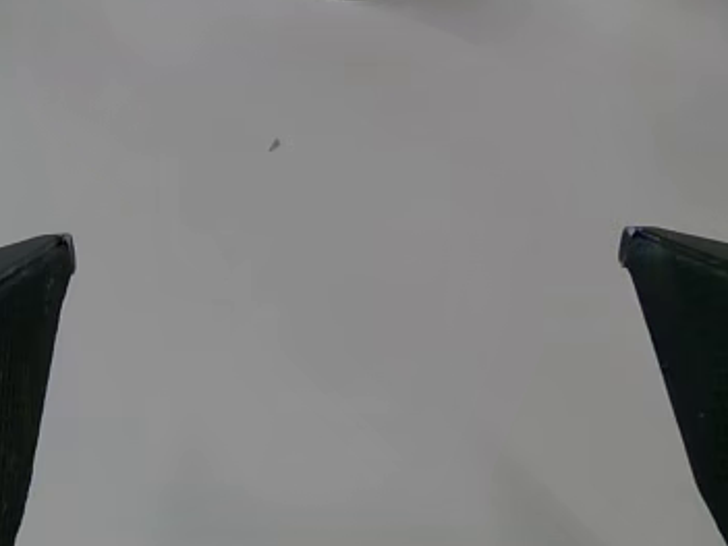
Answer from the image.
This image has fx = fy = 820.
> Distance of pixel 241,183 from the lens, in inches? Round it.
~11 inches
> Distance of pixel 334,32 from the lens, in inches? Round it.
~13 inches
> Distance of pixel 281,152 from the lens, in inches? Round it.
~11 inches
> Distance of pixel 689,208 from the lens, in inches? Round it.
~11 inches
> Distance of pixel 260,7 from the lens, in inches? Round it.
~13 inches
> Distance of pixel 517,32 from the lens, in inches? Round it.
~13 inches
